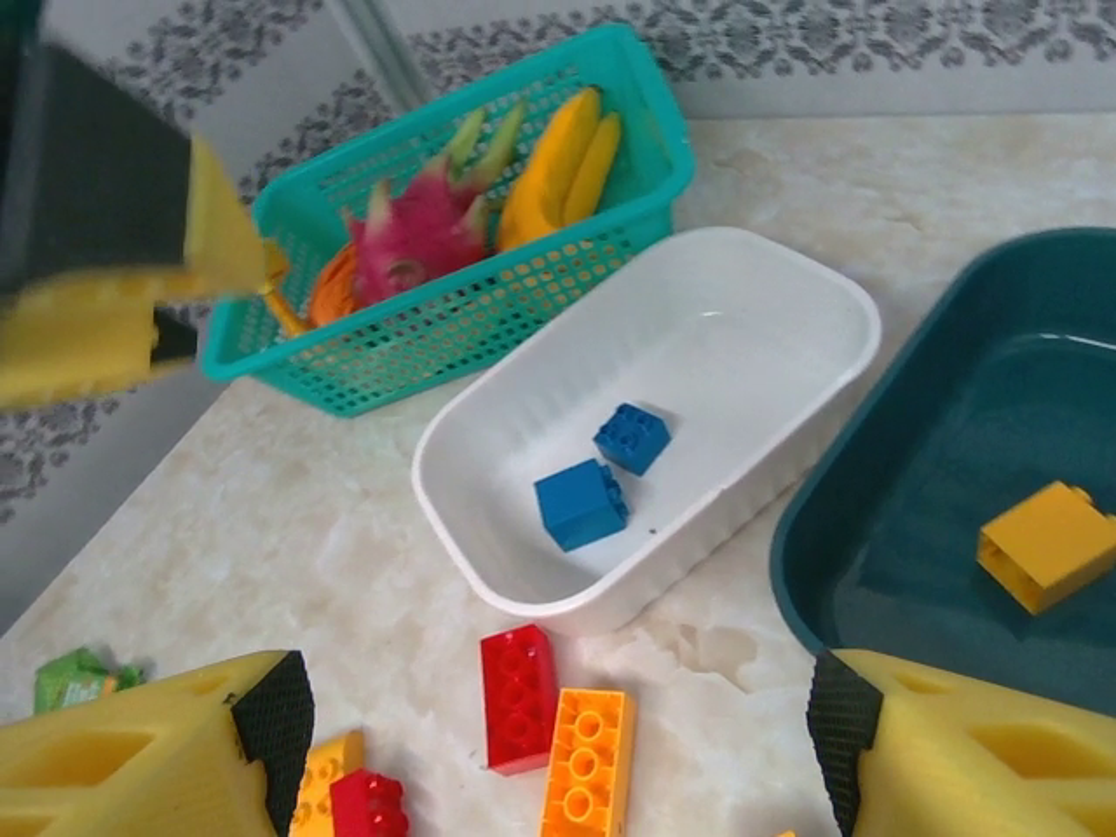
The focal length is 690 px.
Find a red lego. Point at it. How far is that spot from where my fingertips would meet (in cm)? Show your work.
Where the fingertips would meet: at (562, 685), depth ~ 9.3 cm
Red lego: at (517, 658), depth ~ 34.5 cm
Ahead = object depth - fingertip depth = 34.5 - 9.3 = 25.2 cm
Right of the fingertips ~ -2.1 cm
Down from the fingertips ~ 8.2 cm
Straight-line distance = sqrt(ahead**2 + right**2 + down**2) = sqrt(25.2**2 + (-2.1)**2 + 8.2**2) = 26.6 cm
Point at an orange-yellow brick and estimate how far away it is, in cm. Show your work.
Pixel: (595, 731)
Edge pixels: (551, 760), (629, 770)
Span in pixels = sqrt((629 - 551)**2 + (770 - 760)**2) = 79 px
True span ~ 3.5 cm
Distance = focal length * true span / span in pixels = 690 * 3.5 / 79 = 30.6 cm
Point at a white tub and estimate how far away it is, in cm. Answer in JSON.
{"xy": [722, 332], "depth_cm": 44.1}
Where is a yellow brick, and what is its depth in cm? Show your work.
Pixel: (1048, 548)
Edge pixels: (996, 579), (1101, 514)
Span in pixels = sqrt((1101 - 996)**2 + (579 - 514)**2) = 123 px
True span ~ 4.8 cm
Distance = focal length * true span / span in pixels = 690 * 4.8 / 123 = 26.9 cm
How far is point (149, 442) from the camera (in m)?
0.649
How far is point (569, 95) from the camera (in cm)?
56.3
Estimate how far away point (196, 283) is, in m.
0.172
